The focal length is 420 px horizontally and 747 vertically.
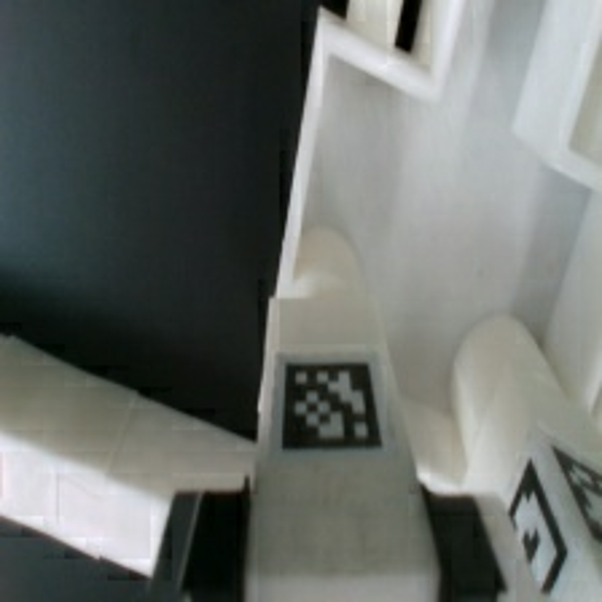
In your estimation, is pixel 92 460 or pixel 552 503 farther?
pixel 92 460

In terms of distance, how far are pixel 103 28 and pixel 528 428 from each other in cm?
14.7

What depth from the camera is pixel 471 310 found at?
0.156 meters

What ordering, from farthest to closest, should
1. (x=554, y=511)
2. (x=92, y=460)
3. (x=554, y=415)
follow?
1. (x=92, y=460)
2. (x=554, y=415)
3. (x=554, y=511)

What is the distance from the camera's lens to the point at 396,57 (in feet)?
0.389

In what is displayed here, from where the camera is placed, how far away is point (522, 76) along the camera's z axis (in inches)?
5.39

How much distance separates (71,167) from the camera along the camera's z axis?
15.0cm

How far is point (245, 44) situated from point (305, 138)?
0.036 meters

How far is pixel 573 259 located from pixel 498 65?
0.049m

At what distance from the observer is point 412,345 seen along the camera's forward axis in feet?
0.525

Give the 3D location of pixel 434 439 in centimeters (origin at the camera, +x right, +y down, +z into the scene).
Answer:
(4.6, 2.9, 15.2)

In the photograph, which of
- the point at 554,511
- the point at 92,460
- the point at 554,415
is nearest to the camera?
the point at 554,511

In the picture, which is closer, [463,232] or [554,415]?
[554,415]

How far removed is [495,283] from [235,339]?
9.7 cm

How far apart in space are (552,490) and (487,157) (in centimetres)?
6.6

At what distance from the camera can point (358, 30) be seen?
12.2cm

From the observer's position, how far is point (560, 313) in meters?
0.151

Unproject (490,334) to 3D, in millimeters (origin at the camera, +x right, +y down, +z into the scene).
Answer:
(65, 8, 149)

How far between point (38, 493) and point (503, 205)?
0.170m

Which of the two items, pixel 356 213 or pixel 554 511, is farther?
pixel 356 213

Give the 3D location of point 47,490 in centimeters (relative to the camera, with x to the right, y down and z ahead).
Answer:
(-8.9, 3.8, 14.6)

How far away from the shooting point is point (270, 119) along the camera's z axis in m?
0.144

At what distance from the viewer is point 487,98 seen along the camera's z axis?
139 millimetres
